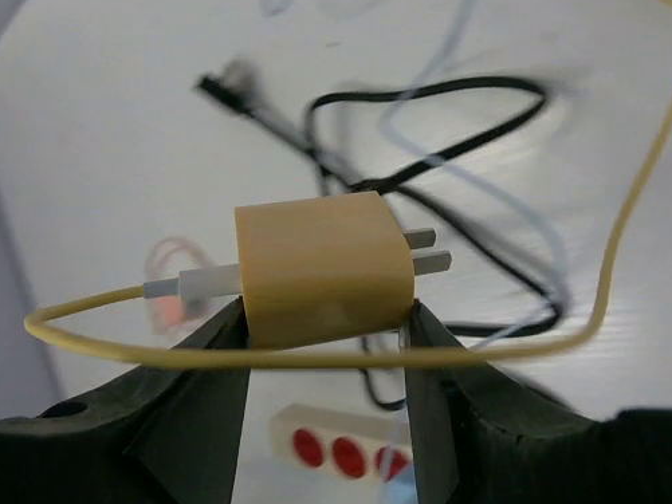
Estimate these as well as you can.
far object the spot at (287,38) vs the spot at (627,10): the spot at (287,38)
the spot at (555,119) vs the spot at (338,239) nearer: the spot at (338,239)
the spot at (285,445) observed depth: 470 millimeters
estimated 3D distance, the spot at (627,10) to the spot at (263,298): 266 millimeters
